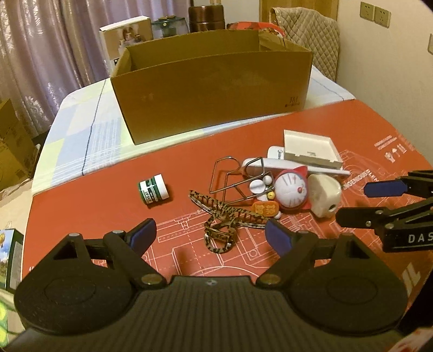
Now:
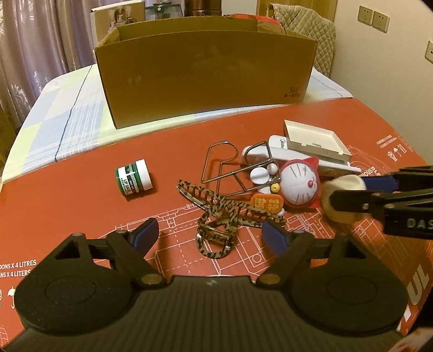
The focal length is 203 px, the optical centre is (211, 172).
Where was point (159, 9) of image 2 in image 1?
[164, 24]
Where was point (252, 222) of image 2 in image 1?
[250, 224]
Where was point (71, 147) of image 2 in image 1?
[96, 162]
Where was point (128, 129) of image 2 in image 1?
[146, 144]
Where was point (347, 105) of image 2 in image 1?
[348, 108]
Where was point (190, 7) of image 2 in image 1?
[194, 19]
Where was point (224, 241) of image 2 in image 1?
[225, 239]
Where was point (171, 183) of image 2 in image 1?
[184, 192]
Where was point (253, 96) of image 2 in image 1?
[255, 109]
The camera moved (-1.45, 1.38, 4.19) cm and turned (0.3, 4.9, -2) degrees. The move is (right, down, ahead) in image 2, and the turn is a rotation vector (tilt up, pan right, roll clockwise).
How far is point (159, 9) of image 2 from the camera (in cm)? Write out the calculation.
Same point in image 1: (164, 24)
Lens distortion: too large to triangulate
Estimated depth ≈ 38.5 cm
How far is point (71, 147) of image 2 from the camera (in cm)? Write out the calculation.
Same point in image 1: (96, 162)
Lens distortion: too large to triangulate
Estimated depth ≈ 24.7 cm
